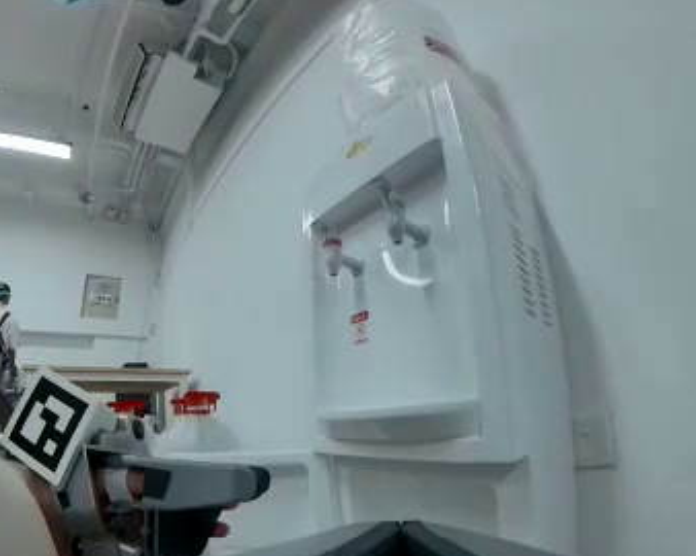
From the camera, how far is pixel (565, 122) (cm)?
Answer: 52.3
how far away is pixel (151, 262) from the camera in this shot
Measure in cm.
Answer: 419.0
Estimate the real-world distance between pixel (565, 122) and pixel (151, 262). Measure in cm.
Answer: 481.1
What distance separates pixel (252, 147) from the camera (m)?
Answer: 1.940
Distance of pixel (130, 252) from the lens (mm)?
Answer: 4034
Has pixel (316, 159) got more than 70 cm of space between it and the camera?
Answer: yes
